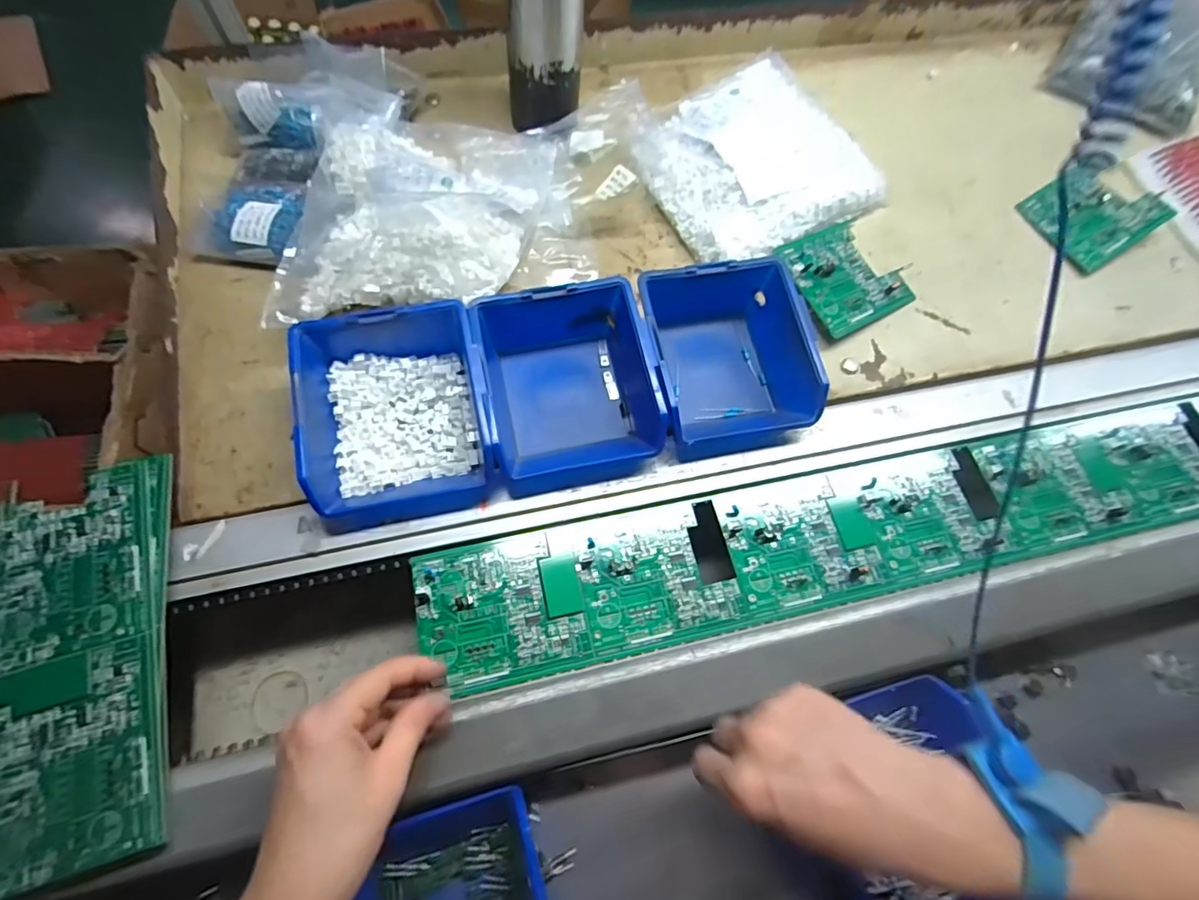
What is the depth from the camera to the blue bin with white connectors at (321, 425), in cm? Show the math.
Edge pixels: (369, 310), (405, 521)
Actual size across the line of sight ≈ 14.7 cm
Apparent size = √((405 - 369)² + (521 - 310)²) = 214 px
Focal length ≈ 540 px
Depth = focal length × actual size / apparent size = 540 × 14.7 / 214 = 37.1 cm
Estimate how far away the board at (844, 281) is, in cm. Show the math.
Edge pixels: (815, 231), (874, 322)
Actual size across the line of sight ≈ 9.6 cm
Apparent size = √((874 - 815)² + (322 - 231)²) = 108 px
Depth = focal length × actual size / apparent size = 540 × 9.6 / 108 = 48.0 cm
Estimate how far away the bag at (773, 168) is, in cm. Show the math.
Edge pixels: (668, 219), (841, 126)
Actual size across the line of sight ≈ 18.2 cm
Apparent size = √((841 - 668)² + (219 - 126)²) = 196 px
Depth = focal length × actual size / apparent size = 540 × 18.2 / 196 = 50.1 cm
